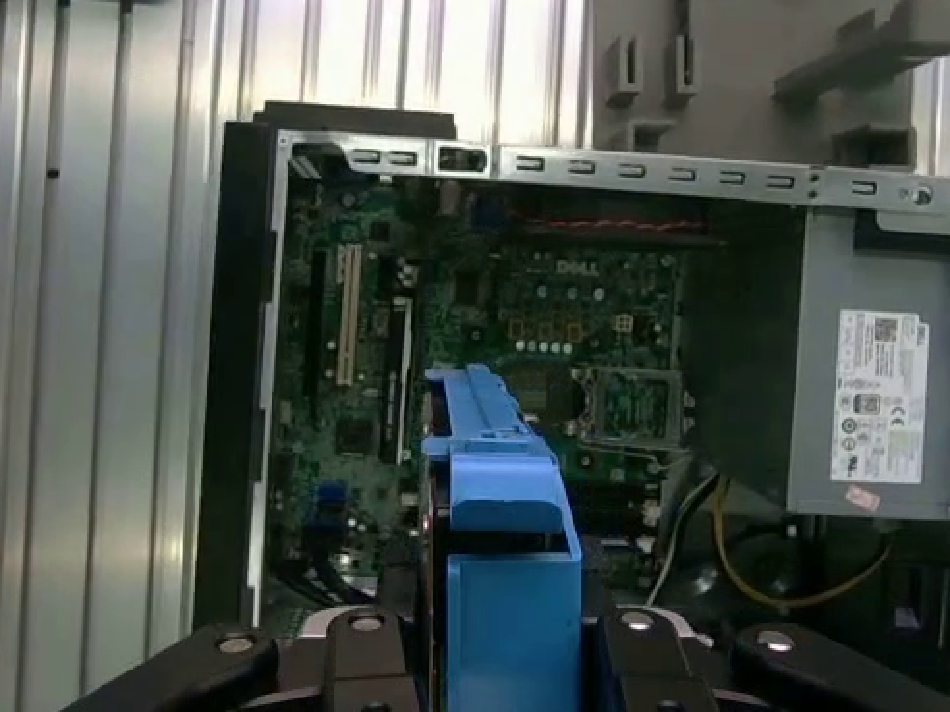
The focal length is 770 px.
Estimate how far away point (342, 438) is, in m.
0.476
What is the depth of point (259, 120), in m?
0.338
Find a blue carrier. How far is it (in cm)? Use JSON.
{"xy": [501, 558], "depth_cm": 12.3}
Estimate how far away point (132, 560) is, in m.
0.489
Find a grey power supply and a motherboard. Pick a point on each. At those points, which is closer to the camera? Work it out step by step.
Grey power supply: at (875, 384), depth ~ 34.5 cm
Motherboard: at (479, 327), depth ~ 48.2 cm
Comparison: 34.5 < 48.2
Closer to the camera: grey power supply
